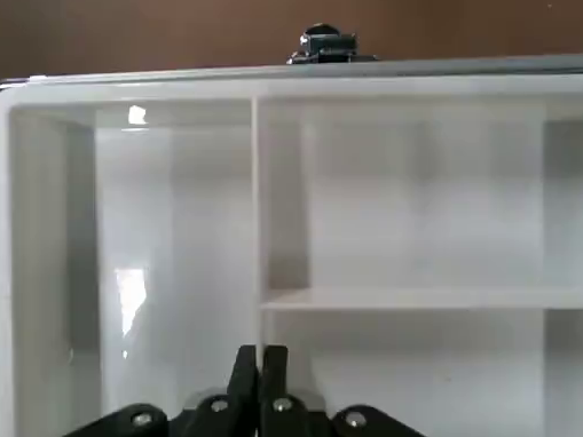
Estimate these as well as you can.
camera depth of the surface at [365, 192] - 18 centimetres.
the surface at [111, 228] compared to the surface at [97, 22], nearer - The surface at [111, 228].
the surface at [147, 5] or the partition at [379, 299] nearer camera - The partition at [379, 299].
the surface at [130, 357] camera depth - 17 centimetres.
Euclidean the partition at [379, 299]–the surface at [506, 284] - 6 centimetres.
the surface at [506, 284] z distance from camera - 19 centimetres.
distance from camera to the surface at [178, 332] - 18 centimetres.
